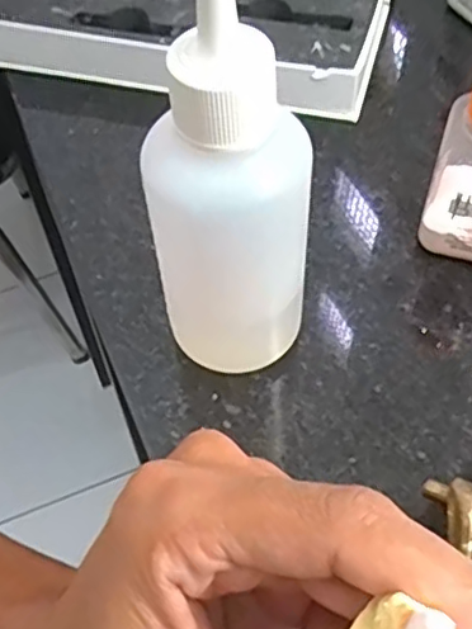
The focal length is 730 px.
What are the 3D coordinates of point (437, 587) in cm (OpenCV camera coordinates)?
(3.4, 4.6, 12.2)

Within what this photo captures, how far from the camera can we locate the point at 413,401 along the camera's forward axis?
0.25 meters

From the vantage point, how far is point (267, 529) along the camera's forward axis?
0.14m

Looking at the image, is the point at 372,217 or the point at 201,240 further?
the point at 372,217

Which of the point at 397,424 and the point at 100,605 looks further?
the point at 397,424

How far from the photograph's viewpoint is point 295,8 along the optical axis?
34.9 cm

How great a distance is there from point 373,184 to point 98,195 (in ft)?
0.38

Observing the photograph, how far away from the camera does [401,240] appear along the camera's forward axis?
293mm

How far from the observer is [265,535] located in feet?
0.45

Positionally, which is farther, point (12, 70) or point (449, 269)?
point (12, 70)

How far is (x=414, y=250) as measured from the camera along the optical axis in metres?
0.29

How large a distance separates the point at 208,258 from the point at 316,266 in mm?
84

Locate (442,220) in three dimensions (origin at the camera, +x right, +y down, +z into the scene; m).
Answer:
(0.077, -0.035, 0.277)

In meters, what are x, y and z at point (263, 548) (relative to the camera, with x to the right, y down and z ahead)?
(0.005, 0.044, 0.138)

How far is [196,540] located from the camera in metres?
0.14

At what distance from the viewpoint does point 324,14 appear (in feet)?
1.14

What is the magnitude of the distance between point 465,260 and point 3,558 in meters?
0.20

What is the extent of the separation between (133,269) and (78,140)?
0.08 meters

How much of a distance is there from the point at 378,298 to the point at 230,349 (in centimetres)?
6.7

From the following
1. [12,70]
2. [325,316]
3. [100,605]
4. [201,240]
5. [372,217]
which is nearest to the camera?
[100,605]

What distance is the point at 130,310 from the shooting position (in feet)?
0.91

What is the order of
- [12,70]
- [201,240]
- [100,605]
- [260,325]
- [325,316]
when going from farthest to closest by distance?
[12,70] → [325,316] → [260,325] → [201,240] → [100,605]
